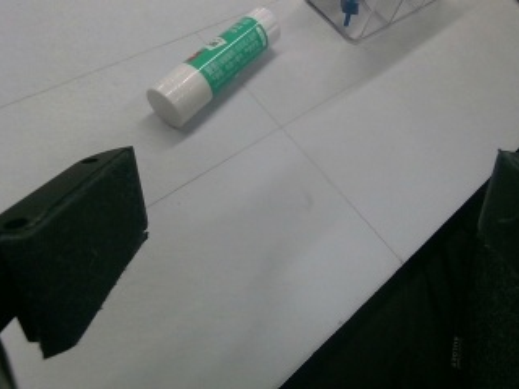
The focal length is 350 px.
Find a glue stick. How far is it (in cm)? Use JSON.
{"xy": [180, 94], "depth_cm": 18.7}
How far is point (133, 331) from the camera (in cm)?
15.5
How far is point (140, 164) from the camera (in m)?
0.189
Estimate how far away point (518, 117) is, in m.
0.267
